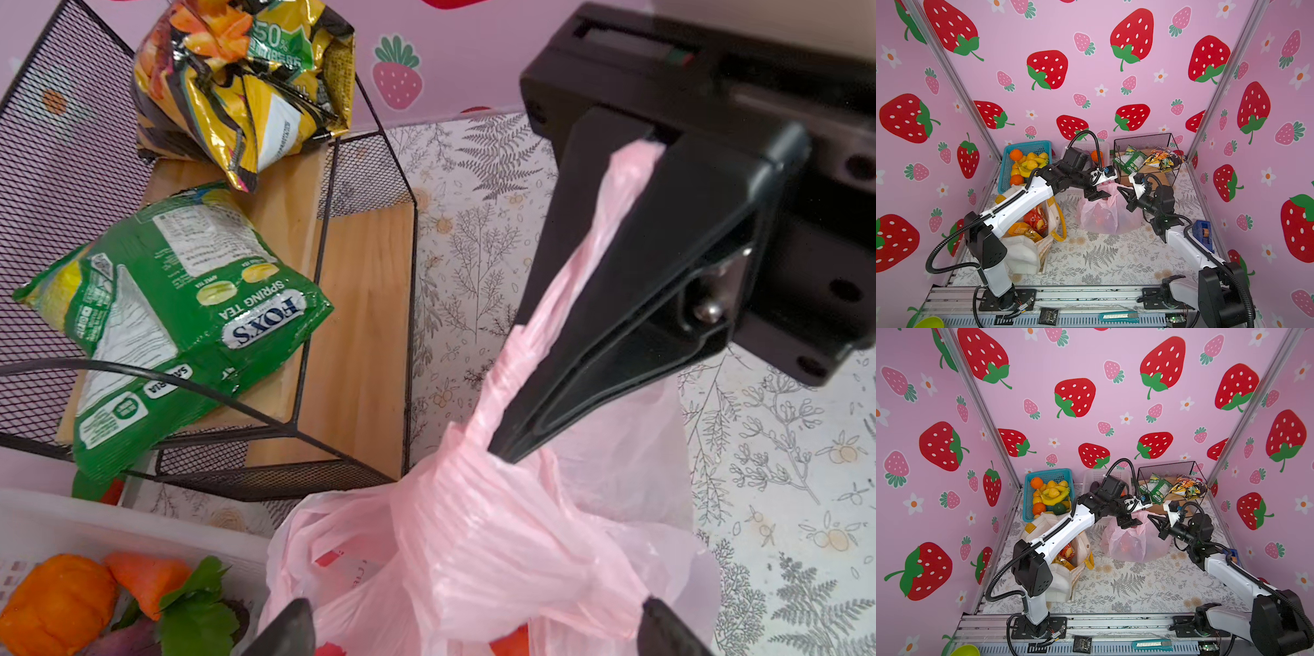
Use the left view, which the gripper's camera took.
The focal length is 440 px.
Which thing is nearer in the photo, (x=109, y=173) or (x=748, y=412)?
(x=748, y=412)

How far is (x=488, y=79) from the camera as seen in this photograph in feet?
1.89

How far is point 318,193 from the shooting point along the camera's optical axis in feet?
1.03

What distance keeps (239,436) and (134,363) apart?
0.190 feet

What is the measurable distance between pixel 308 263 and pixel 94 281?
10.7cm

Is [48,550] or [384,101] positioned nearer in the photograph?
[48,550]

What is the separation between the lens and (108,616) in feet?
1.20

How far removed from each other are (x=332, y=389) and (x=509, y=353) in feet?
1.13

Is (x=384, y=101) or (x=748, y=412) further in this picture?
(x=384, y=101)

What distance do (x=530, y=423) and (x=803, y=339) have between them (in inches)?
2.87

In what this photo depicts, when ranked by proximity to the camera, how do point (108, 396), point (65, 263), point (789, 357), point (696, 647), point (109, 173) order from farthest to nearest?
1. point (109, 173)
2. point (65, 263)
3. point (108, 396)
4. point (789, 357)
5. point (696, 647)

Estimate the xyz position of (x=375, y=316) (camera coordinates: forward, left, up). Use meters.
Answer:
(0.445, 0.059, 0.008)

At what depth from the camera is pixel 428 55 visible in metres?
0.57

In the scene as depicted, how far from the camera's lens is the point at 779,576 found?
26.2 centimetres

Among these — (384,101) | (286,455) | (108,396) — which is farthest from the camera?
(384,101)

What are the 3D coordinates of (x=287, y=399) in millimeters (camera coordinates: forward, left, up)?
(244, 80, -38)

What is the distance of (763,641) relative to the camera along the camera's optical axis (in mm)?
250

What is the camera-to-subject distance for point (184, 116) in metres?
0.24

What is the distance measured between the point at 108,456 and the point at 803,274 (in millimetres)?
282

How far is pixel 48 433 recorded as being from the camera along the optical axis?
0.916ft

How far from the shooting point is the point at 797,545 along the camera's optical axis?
0.874 feet

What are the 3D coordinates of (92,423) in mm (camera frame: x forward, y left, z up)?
(222, 162, -43)

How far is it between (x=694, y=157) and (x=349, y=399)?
362 millimetres
